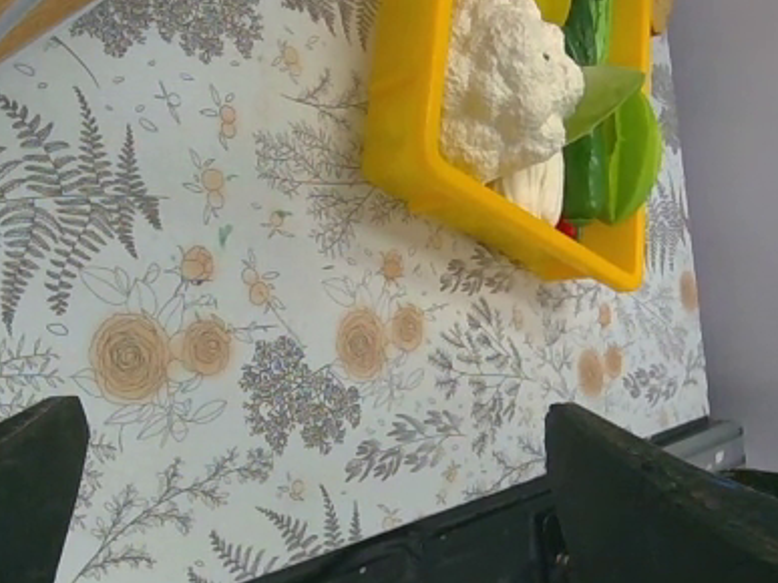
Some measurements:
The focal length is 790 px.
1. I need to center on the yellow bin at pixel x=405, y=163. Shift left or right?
Right
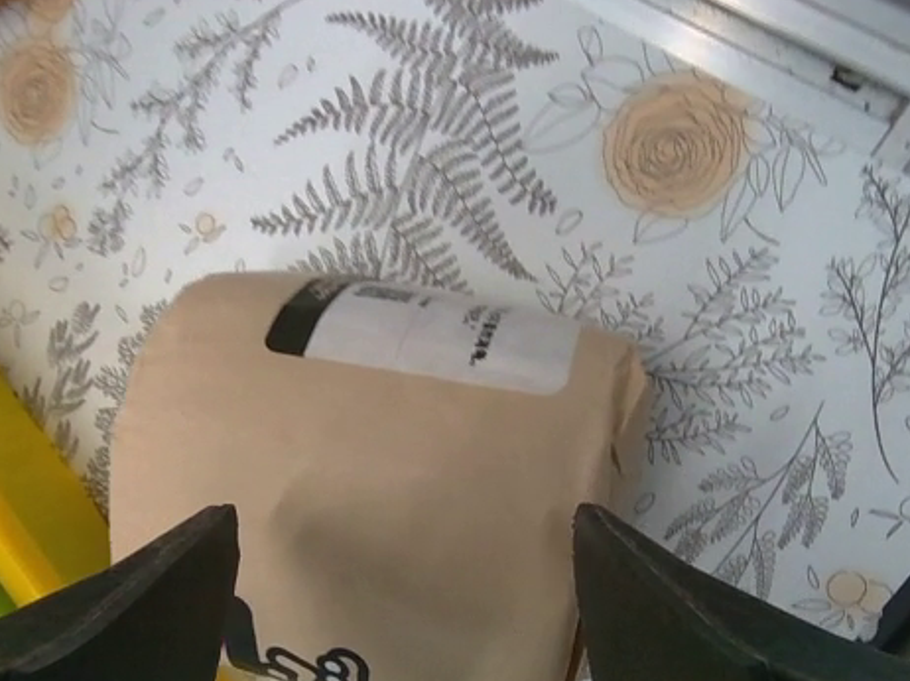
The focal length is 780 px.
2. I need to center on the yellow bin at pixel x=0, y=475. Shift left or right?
Left
